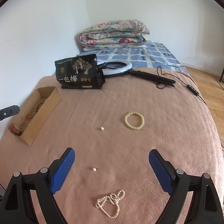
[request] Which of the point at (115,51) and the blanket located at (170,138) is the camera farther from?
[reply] the point at (115,51)
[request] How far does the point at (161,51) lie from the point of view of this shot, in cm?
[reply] roughly 85.2 centimetres
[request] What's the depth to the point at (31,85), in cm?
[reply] roughly 56.6 centimetres
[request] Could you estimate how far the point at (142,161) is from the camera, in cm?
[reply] roughly 22.3 centimetres
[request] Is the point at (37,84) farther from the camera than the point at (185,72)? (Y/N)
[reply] Y
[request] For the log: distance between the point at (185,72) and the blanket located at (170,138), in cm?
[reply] roughly 51.4 centimetres
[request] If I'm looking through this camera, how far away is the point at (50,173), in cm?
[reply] roughly 6.1 centimetres
